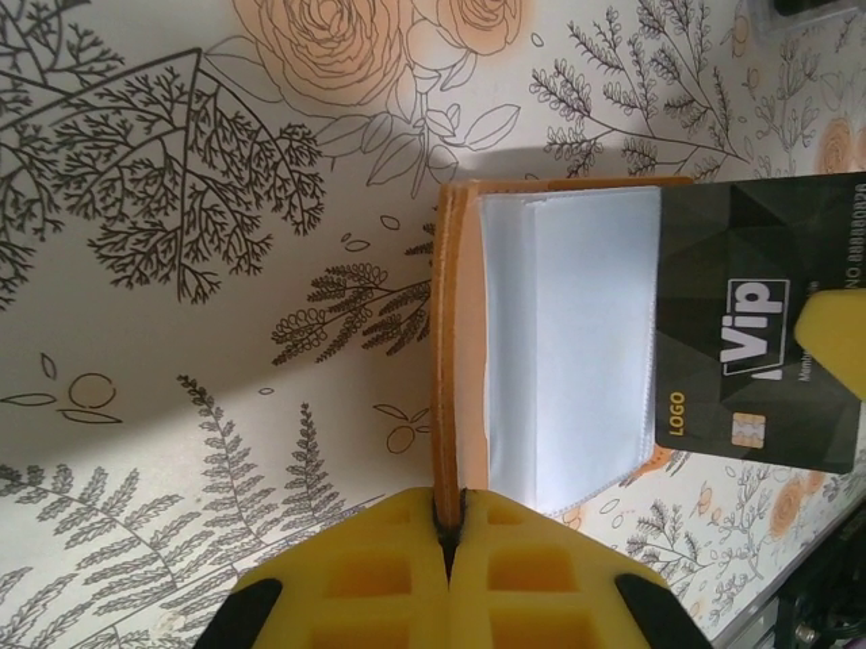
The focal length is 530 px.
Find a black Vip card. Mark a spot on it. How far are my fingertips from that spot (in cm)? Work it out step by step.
Where the fingertips would meet: at (447, 518), depth ≈ 9.4 cm
Black Vip card: at (750, 246), depth ≈ 14.7 cm
Forward = object depth − fingertip depth = 14.7 − 9.4 = 5.3 cm
Right of the fingertips ≈ 8.6 cm
Down from the fingertips ≈ -5.6 cm
Distance = √(forward² + right² + down²) = √(5.3² + 8.6² + (-5.6)²) = 11.6 cm
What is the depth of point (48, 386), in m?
0.096
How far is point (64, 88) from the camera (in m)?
0.089
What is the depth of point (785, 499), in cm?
31.5
